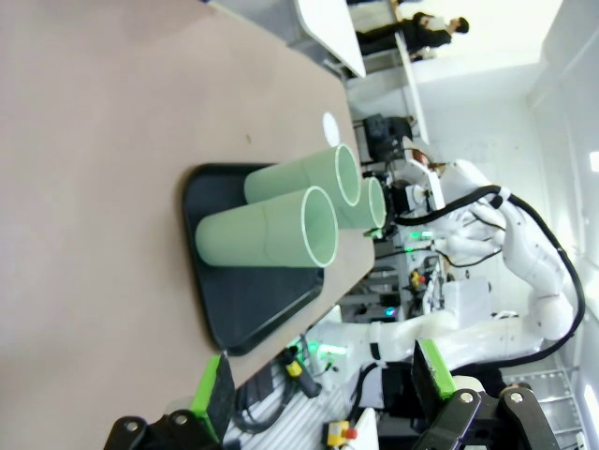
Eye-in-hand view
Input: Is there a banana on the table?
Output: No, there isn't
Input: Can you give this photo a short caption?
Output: Green cups on a table in a robotics lab
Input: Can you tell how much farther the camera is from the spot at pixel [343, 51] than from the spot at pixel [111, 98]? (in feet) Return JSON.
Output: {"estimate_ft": 2.5}
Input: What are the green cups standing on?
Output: A black tray
